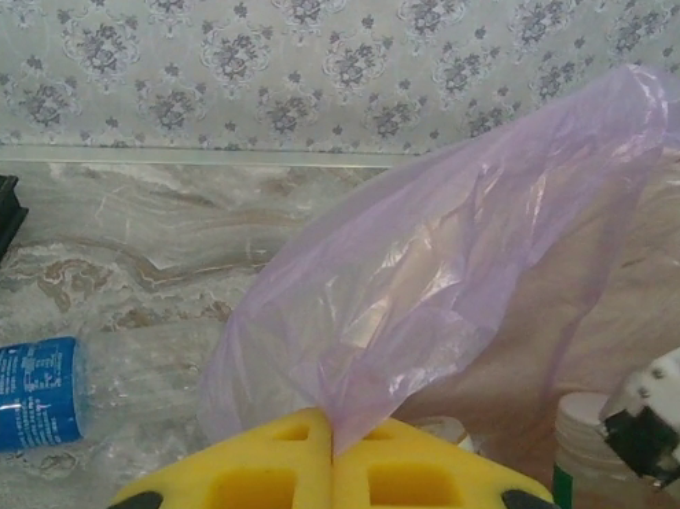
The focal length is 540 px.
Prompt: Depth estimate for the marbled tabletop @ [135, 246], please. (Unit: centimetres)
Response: Approximately 45.9 cm.

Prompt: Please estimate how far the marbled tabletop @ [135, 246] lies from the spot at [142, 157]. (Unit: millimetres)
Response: Straight line: 112 mm.

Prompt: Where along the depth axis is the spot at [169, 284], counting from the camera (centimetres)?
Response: Close to 44.4 cm.

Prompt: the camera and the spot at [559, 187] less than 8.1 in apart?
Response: Yes

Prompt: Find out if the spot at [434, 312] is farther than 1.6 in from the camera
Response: Yes

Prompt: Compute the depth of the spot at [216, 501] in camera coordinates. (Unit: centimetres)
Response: I'd estimate 6.8 cm.

